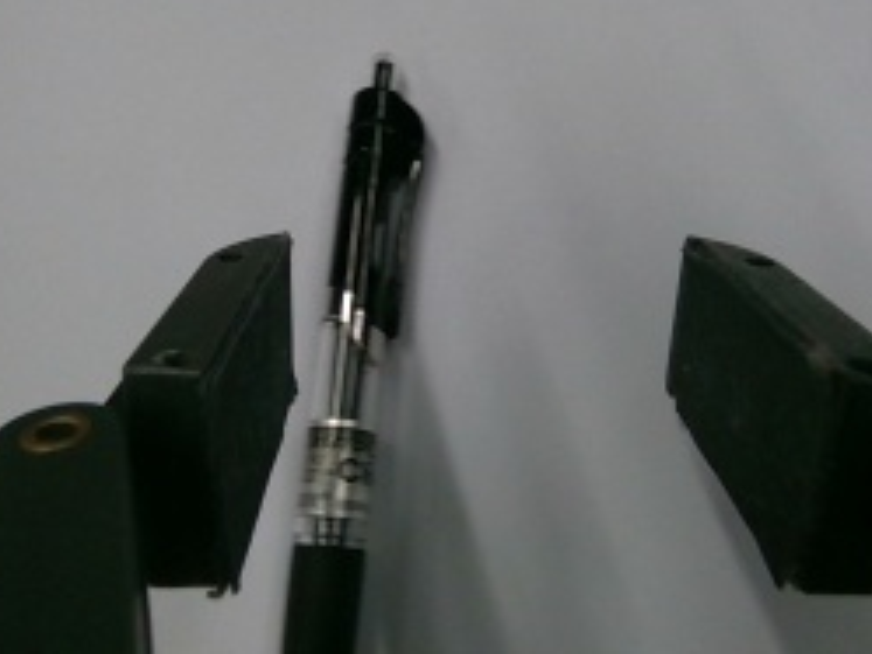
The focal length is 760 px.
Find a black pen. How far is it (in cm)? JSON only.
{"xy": [386, 131], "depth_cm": 15.0}
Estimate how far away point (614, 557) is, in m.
0.123
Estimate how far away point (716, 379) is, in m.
0.090
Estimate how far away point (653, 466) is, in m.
0.128
